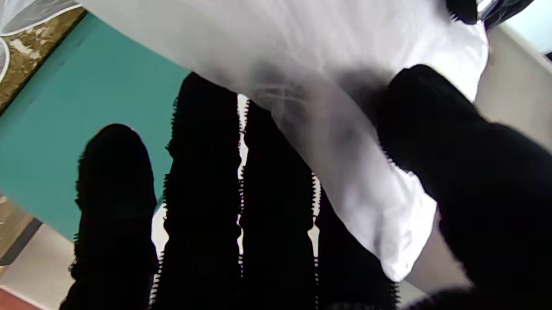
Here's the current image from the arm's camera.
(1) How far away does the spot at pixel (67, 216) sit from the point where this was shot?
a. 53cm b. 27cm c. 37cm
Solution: b.
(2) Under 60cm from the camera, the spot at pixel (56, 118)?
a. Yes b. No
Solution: a.
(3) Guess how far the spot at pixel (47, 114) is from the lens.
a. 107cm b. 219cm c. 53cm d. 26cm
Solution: d.
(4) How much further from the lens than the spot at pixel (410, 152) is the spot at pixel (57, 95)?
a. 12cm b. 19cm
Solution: b.
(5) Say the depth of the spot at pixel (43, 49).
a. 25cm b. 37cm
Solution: a.
